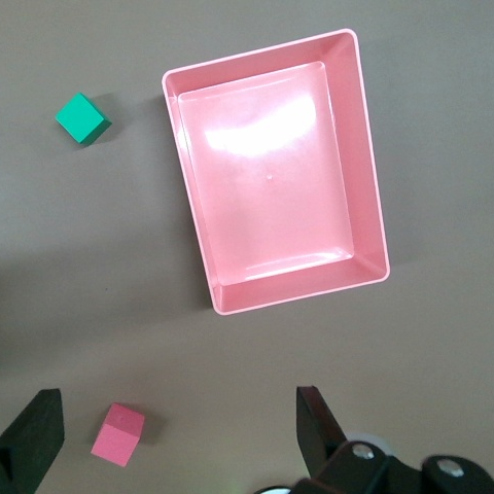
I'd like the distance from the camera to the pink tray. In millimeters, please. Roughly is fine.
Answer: 580 mm
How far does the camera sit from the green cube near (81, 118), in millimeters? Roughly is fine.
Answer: 535 mm
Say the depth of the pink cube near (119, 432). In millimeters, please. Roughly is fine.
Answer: 622 mm
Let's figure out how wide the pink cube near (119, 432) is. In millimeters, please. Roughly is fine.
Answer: 60 mm
